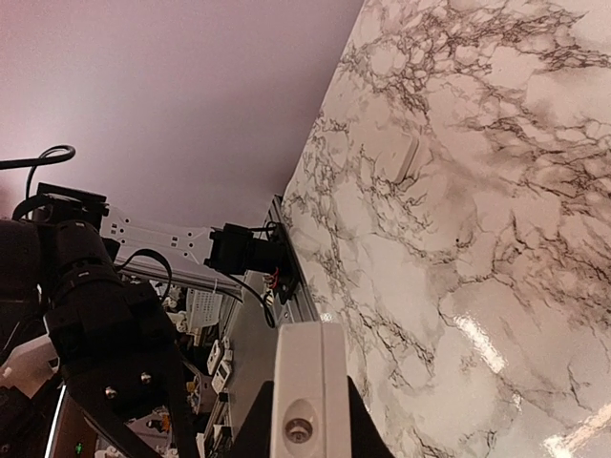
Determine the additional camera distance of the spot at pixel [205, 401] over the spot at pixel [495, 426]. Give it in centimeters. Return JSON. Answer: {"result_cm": 197.9}
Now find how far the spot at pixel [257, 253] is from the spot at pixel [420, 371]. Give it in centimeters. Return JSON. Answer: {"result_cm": 39.4}
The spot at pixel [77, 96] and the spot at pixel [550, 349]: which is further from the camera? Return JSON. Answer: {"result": "spot at pixel [77, 96]"}
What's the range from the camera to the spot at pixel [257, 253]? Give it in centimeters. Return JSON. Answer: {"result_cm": 59.3}
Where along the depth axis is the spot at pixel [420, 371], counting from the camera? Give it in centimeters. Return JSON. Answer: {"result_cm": 24.9}
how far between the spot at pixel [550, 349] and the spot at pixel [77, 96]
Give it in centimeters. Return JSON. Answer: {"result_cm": 85.7}
